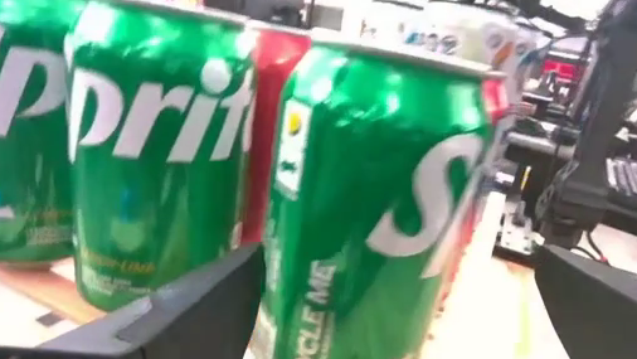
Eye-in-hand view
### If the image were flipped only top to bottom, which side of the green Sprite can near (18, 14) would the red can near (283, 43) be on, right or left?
right

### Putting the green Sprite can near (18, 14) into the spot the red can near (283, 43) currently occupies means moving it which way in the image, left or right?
right

